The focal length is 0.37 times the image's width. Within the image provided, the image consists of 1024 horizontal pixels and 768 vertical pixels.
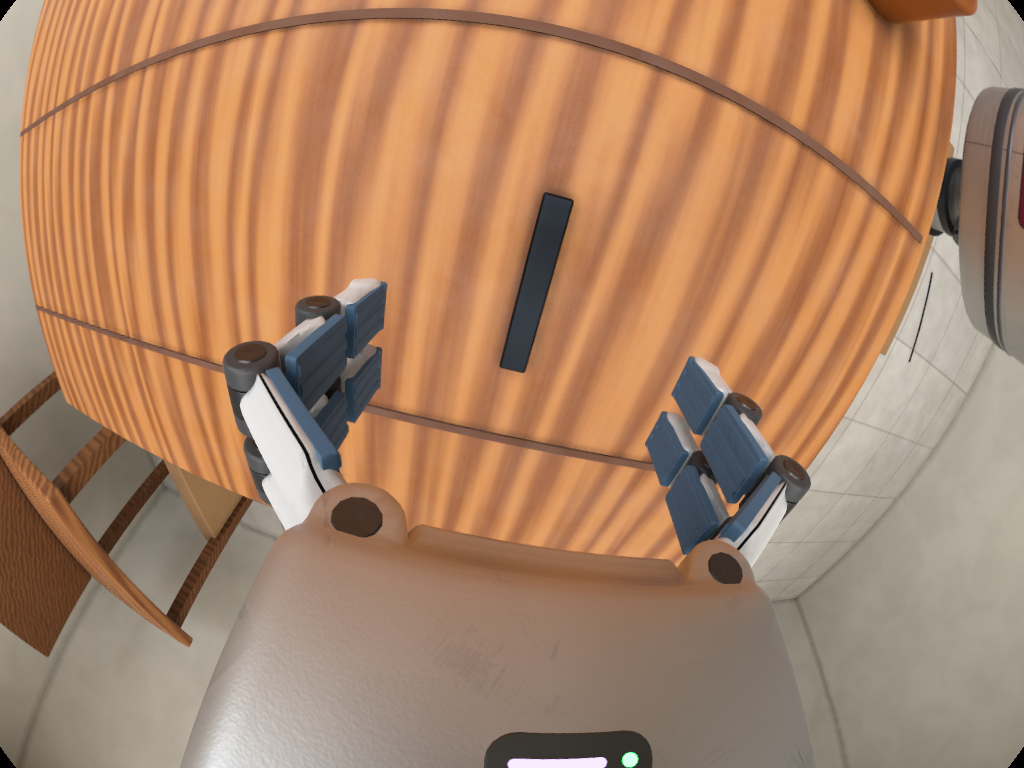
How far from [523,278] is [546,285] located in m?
0.016

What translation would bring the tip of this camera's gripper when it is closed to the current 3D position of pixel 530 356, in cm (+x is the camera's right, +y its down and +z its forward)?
(0.6, -1.5, 13.3)

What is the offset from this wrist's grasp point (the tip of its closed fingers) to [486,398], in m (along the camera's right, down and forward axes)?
(-0.028, 0.017, 0.155)

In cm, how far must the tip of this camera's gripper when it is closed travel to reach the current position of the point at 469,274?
12.9

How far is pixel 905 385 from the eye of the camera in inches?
45.09

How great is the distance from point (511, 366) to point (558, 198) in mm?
124

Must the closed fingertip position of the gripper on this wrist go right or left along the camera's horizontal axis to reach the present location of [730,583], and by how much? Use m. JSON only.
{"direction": "right", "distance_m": 0.030}

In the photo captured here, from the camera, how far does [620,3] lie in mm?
144

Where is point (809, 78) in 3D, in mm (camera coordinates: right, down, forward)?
(215, -221, 147)

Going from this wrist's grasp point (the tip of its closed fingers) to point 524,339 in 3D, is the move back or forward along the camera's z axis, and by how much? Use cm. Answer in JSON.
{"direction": "forward", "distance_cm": 11.7}

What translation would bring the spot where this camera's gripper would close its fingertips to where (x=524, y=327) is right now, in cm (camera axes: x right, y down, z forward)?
(0.1, -3.4, 11.2)

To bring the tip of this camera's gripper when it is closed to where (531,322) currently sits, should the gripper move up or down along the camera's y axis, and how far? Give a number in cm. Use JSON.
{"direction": "up", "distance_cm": 3.7}

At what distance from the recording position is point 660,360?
0.909 ft

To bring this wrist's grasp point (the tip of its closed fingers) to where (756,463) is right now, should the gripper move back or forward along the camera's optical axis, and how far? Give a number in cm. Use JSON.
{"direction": "back", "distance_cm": 5.9}

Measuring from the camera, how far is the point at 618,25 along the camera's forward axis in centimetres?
15.4

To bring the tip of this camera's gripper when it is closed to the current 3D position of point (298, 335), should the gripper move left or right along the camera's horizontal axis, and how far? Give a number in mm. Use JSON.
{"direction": "left", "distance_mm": 64}

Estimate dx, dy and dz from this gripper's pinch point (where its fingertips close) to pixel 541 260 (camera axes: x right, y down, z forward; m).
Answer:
(0.012, -0.074, 0.087)

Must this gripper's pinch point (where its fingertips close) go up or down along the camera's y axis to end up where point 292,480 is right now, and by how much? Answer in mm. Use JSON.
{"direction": "down", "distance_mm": 23}

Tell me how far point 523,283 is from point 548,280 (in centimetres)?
1.7

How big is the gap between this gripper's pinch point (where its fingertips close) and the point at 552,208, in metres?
0.126
